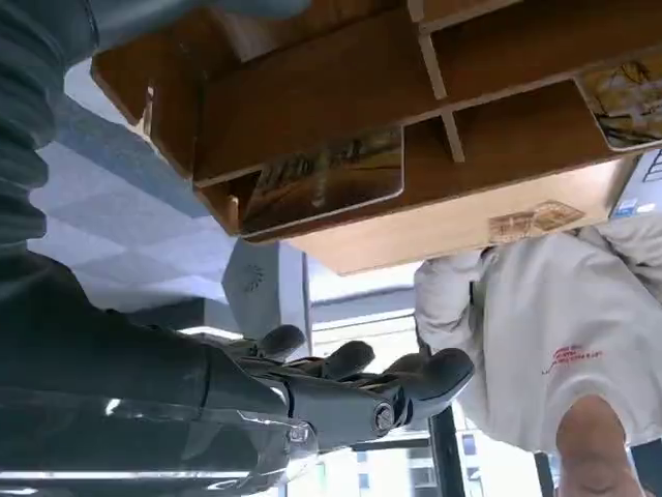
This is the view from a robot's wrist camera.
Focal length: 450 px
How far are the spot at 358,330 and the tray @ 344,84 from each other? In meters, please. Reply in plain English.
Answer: In the real scene, the spot at 358,330 and the tray @ 344,84 are separated by 3.998 m, point to point.
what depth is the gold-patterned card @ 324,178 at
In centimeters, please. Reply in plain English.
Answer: Relative to the camera, the gold-patterned card @ 324,178 sits at a depth of 14.9 cm.
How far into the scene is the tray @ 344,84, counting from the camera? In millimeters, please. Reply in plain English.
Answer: The camera sees the tray @ 344,84 at a depth of 167 mm.
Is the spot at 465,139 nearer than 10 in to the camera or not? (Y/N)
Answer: Y
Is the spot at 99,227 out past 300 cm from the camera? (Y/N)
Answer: N
